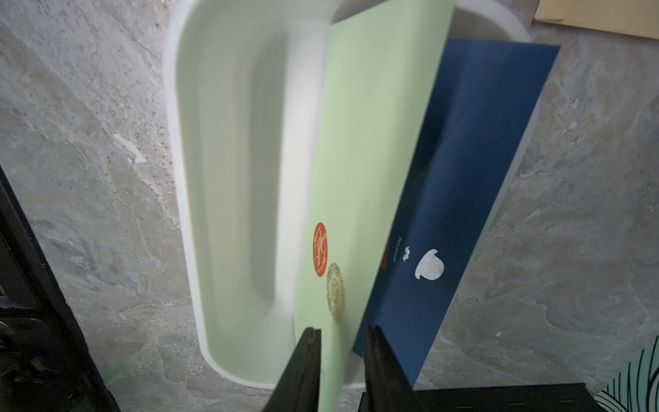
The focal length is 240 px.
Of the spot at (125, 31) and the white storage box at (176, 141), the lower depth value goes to the white storage box at (176, 141).
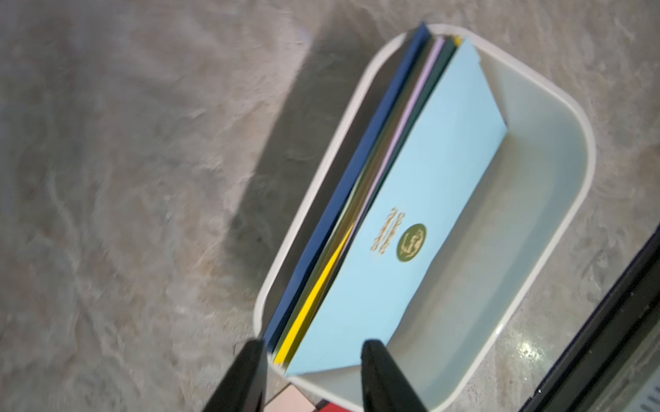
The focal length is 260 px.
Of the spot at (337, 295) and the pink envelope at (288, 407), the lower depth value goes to the spot at (337, 295).
